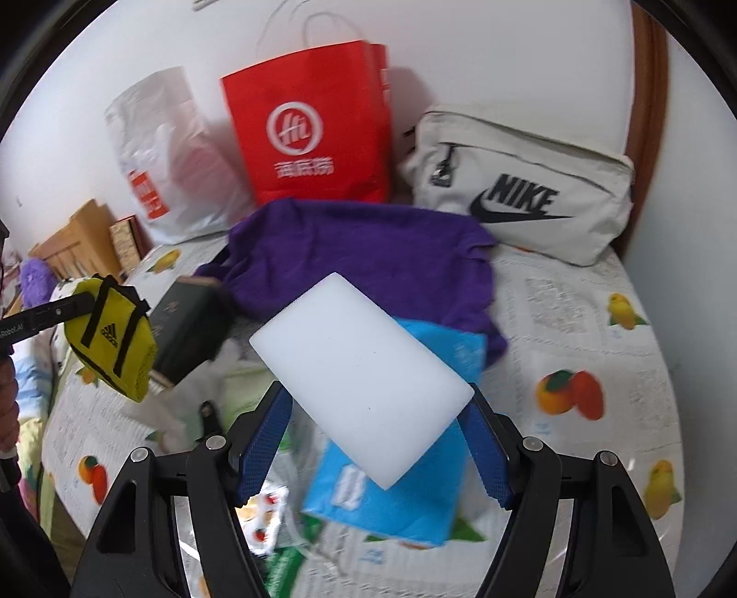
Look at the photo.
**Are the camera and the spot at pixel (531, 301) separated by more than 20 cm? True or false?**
True

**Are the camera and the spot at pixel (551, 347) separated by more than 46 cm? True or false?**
False

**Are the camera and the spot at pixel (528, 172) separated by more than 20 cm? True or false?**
True

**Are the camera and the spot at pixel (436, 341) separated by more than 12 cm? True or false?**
True

